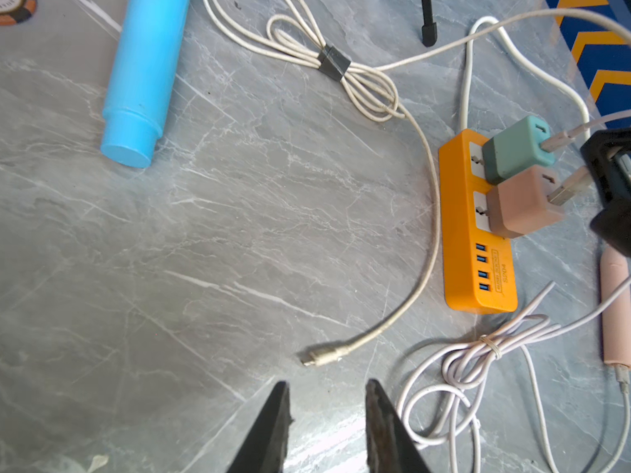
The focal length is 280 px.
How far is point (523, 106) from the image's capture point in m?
0.371

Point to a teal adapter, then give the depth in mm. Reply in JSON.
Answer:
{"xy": [518, 149], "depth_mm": 225}

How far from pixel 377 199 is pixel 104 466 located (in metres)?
0.231

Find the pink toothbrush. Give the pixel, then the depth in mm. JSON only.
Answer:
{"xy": [619, 312], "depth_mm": 292}

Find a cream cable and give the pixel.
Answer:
[436, 216]

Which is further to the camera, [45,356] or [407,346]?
[407,346]

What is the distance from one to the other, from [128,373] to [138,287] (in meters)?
0.043

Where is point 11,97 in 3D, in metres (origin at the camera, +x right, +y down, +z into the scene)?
(-0.177, -0.076, 0.172)

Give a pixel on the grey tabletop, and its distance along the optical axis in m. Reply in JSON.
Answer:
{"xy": [111, 273], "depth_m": 0.165}

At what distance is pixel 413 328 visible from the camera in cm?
22.1

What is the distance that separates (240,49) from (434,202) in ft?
0.700

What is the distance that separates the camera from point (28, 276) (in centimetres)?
15.3

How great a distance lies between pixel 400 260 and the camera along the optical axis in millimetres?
234

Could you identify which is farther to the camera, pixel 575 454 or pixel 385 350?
pixel 575 454

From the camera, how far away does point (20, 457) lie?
0.135 meters

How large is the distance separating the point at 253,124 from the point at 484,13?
1.368ft

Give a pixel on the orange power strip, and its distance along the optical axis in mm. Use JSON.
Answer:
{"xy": [469, 273], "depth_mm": 220}

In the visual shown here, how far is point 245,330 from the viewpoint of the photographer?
180 mm

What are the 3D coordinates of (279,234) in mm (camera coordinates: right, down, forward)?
(-26, -2, 205)

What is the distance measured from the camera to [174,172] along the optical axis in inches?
7.56

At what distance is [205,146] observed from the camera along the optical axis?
204 millimetres

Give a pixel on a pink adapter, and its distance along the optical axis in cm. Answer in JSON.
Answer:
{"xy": [527, 203], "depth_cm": 21.0}

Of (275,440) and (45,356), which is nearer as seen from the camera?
(275,440)
